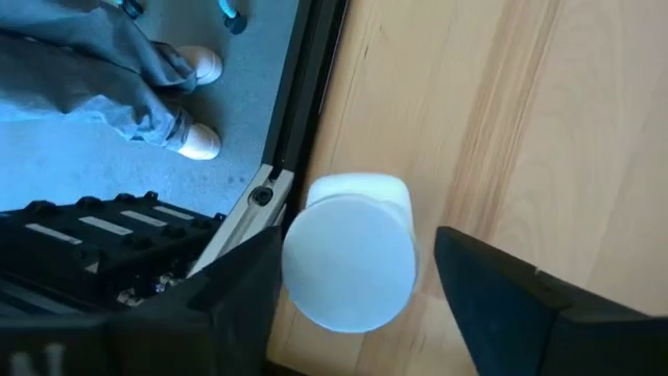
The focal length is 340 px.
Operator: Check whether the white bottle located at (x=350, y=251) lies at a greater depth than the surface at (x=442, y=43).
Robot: No.
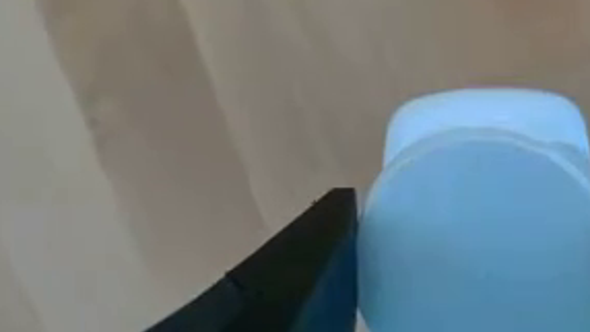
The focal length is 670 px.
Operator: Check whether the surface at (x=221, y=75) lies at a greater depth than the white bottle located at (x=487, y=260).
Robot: Yes.
